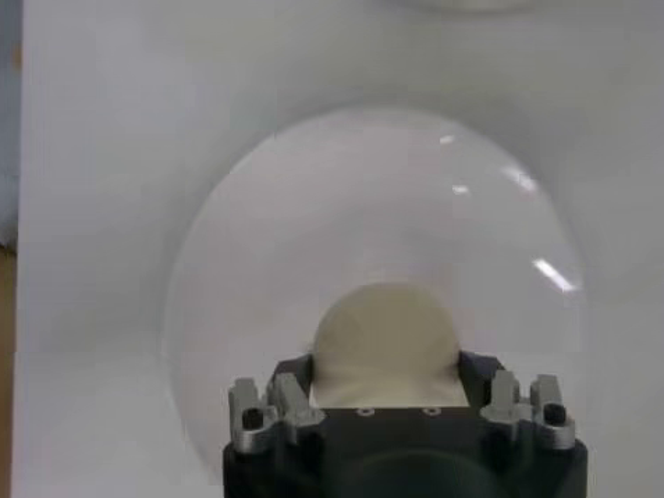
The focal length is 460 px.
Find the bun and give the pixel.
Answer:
(384, 344)

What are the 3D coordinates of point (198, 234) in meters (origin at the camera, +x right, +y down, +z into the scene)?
(-0.087, -0.009, 0.307)

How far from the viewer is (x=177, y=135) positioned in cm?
32.6

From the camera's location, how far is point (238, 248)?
31.9cm

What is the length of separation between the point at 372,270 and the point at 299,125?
11.6 centimetres

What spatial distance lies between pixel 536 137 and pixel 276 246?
237mm

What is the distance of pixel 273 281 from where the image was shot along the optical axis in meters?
0.326

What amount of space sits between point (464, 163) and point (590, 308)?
0.173 m

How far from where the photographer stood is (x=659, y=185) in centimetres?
40.0

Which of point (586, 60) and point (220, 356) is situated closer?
point (220, 356)

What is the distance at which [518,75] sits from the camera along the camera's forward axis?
37.7 centimetres

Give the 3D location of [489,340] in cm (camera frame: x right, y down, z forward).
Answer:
(12.6, 7.3, 35.6)

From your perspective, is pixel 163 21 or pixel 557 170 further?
pixel 557 170

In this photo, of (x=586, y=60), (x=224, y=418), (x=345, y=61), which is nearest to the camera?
(x=224, y=418)

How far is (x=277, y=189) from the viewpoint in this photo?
32.4 centimetres

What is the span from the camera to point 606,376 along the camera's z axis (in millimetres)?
381

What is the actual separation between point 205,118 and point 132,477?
248mm

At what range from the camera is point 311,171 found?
32.8cm
